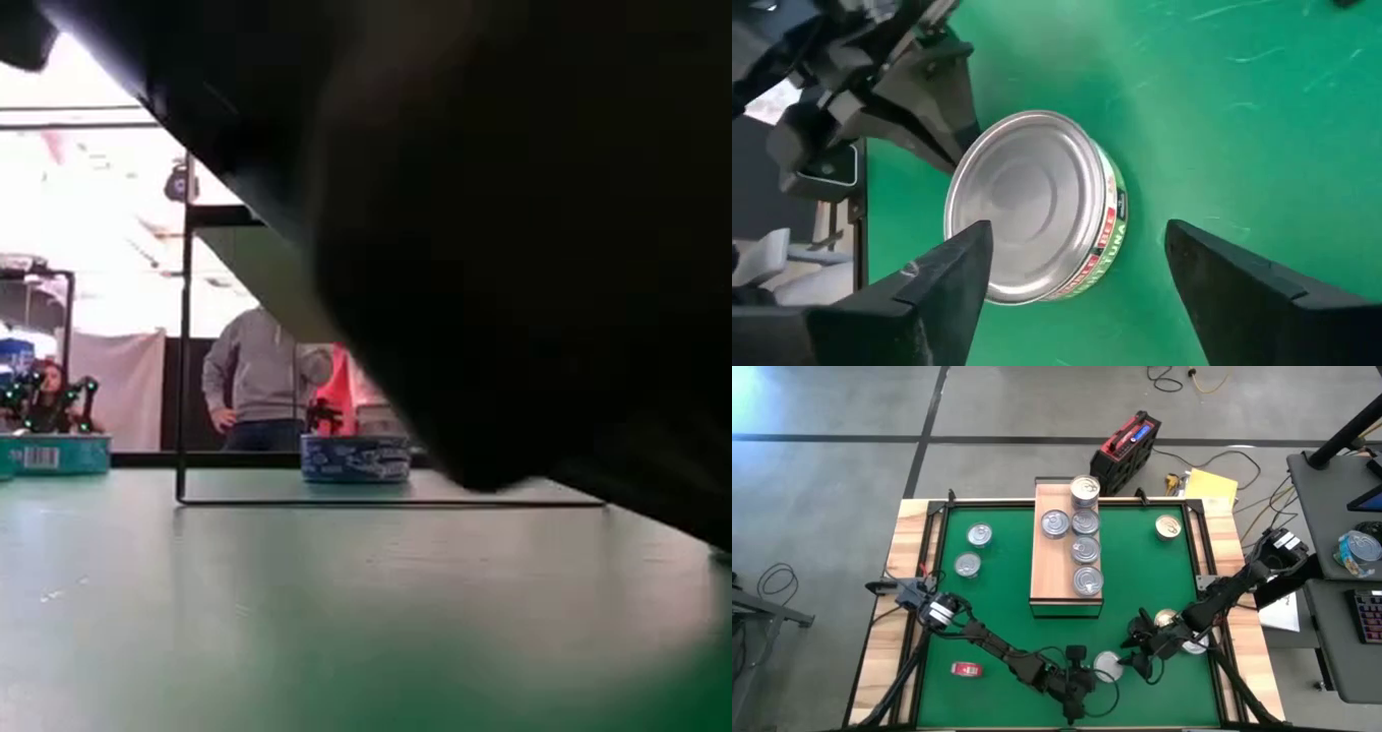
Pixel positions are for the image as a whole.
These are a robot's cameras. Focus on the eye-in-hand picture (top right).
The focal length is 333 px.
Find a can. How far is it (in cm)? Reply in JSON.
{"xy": [1035, 206], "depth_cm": 13.7}
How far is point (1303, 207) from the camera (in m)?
0.11
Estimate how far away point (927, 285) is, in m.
0.06
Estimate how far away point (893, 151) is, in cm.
26.8
